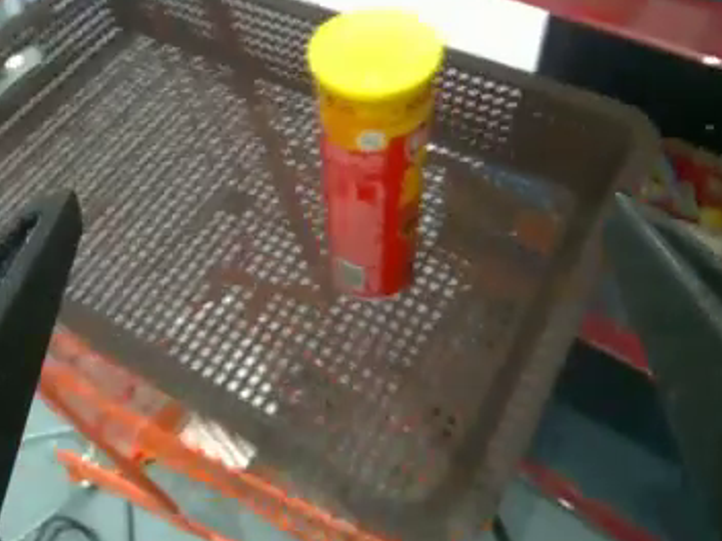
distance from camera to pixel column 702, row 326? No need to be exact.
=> ~11 centimeters.
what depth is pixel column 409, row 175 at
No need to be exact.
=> ~43 centimeters.
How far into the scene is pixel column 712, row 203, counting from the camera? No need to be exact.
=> ~84 centimeters.
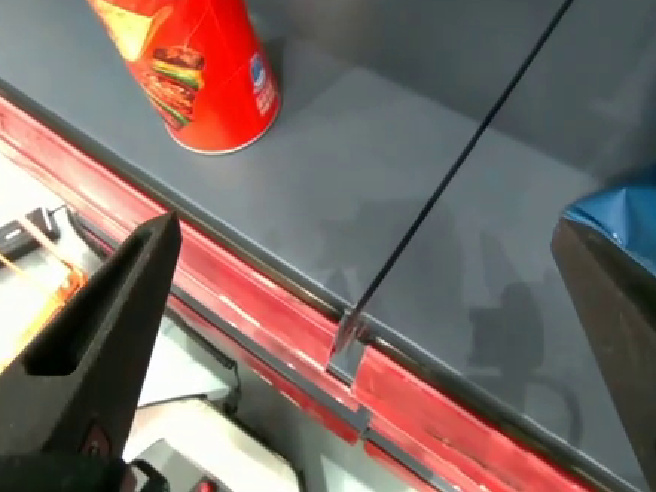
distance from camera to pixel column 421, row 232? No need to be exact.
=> ~24 centimeters.
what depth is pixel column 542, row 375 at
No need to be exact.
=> ~20 centimeters.
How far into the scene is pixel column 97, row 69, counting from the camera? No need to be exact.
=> ~32 centimeters.
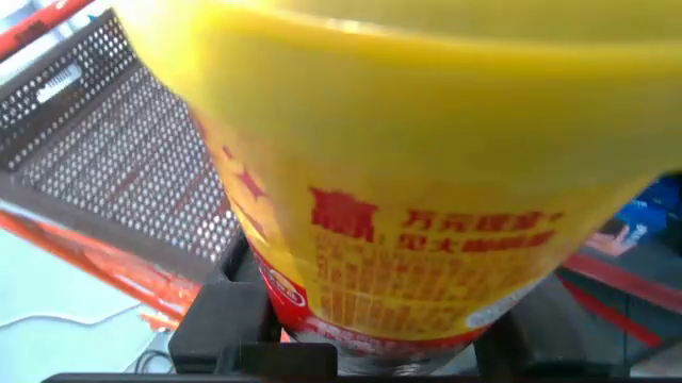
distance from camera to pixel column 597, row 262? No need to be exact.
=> ~72 centimeters.
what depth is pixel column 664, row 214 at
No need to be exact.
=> ~62 centimeters.
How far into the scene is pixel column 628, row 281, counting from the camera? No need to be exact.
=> ~70 centimeters.
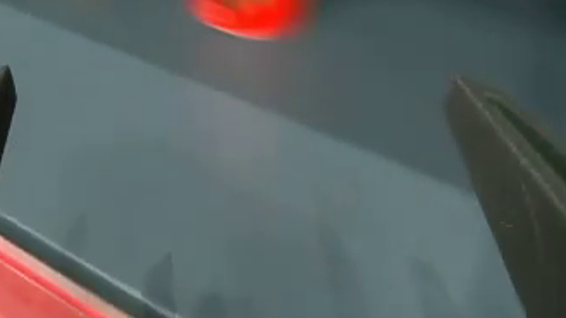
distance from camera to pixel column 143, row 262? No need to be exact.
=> ~25 centimeters.
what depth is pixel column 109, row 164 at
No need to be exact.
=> ~28 centimeters.
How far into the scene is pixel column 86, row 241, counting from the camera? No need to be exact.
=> ~25 centimeters.
